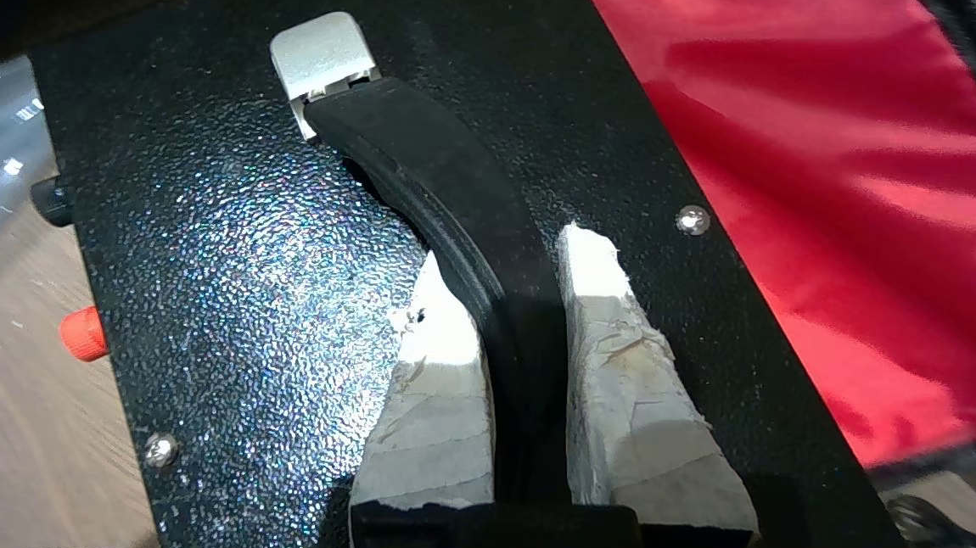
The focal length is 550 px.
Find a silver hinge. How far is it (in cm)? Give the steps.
Pixel: (319, 54)
Edges: (286, 90), (371, 56)
Size in pixels = sqrt((371 - 286)^2 + (90 - 56)^2) = 92 px
Actual size ≈ 2.7 cm
Distance = focal length * actual size / size in pixels = 550 * 2.7 / 92 = 16.1 cm
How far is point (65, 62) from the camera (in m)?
0.17
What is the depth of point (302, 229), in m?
0.15
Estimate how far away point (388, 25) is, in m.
0.17
